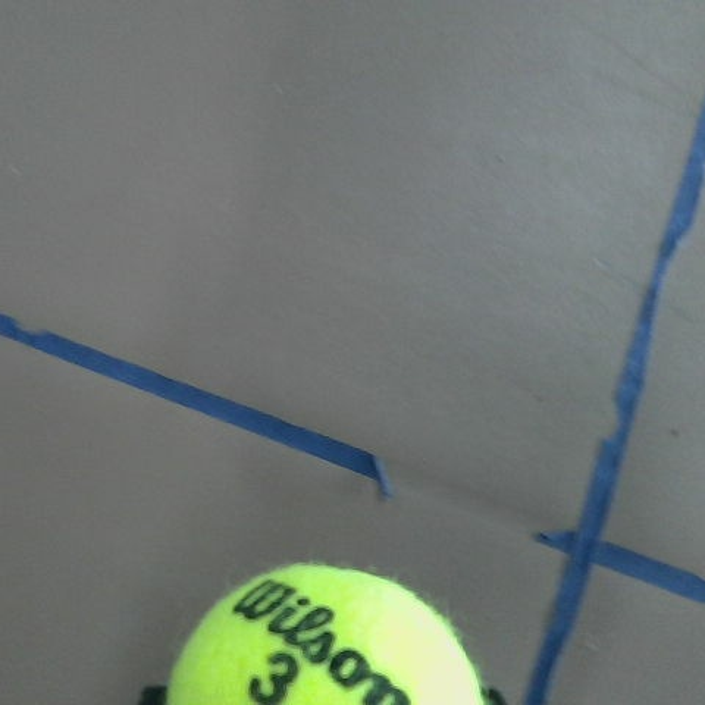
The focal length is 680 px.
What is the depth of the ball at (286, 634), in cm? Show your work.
Physical size ≈ 5.4 cm
Edge pixels: (193, 634), (454, 634)
Size in pixels = 454 - 193 = 261 px
Distance = focal length × physical size / size in pixels = 680 × 5.4 / 261 = 14.1 cm
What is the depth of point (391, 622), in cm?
13.1
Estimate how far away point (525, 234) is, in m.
0.305
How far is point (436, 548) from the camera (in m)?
0.288
